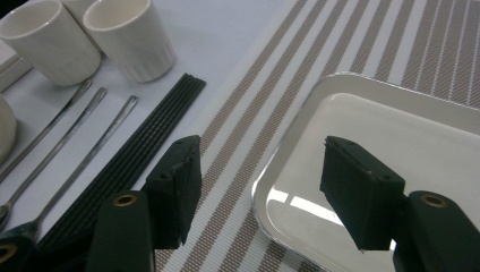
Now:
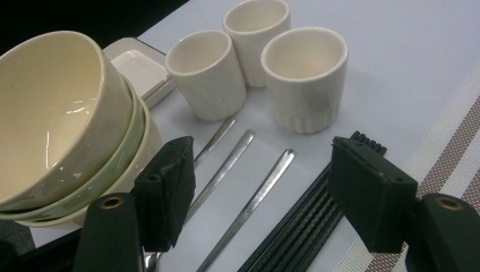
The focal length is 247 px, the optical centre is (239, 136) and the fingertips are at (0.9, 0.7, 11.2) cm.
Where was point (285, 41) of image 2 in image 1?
[107, 2]
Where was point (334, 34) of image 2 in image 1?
out of view
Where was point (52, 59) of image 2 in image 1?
out of view
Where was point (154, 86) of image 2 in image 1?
[4, 63]
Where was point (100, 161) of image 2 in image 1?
out of view
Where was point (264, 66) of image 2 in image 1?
[84, 22]
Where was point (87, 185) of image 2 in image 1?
out of view
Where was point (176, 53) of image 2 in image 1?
[8, 23]
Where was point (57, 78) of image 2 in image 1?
out of view
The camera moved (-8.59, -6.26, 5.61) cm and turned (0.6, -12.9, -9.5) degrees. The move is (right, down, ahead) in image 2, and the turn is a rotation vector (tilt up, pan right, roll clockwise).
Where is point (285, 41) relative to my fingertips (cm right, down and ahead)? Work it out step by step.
In image 1: (107, 2)
Lens distortion: small
With the camera's turn undone = (107, 2) rotated by (-0.6, 12.9, 9.5) degrees = (193, 2)
Disparity in x = 193 − 285 = -92 px
Pixels from centre = 193 − 239 = -46 px
Depth = (focal length × move right − pixels from centre × move ahead) / disparity = (247 × (-8.59) − (-46) × 5.61) / (-92) = (-2121.73 − (-258.06)) / (-92) = -1863.67 / (-92) = 20.3 cm
Right of the camera = (x − centre x) × depth / focal length = (285 − 239) × 20.3 / 247 = 3.8 cm
Down from the camera = (y − centre y) × depth / focal length = (41 − 136) × 20.3 / 247 = -7.8 cm
Offset = (right, down, depth) − fingertips = (3.8, -7.8, 20.3) − (0.9, 0.7, 11.2) = (2.9, -8.5, 9.1) cm
Between the fingers? no
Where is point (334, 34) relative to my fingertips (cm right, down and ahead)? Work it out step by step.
In image 1: out of view, so can't triangulate
Estimated depth ≈ 18.6 cm
Right of the camera = (x − centre x) × depth / focal length = (334 − 239) × 18.6 / 247 = 7.2 cm
Down from the camera = (y − centre y) × depth / focal length = (34 − 136) × 18.6 / 247 = -7.7 cm
Offset = (right, down, depth) − fingertips = (7.2, -7.7, 18.6) − (0.9, 0.7, 11.2) = (6.3, -8.4, 7.4) cm
Between the fingers? no
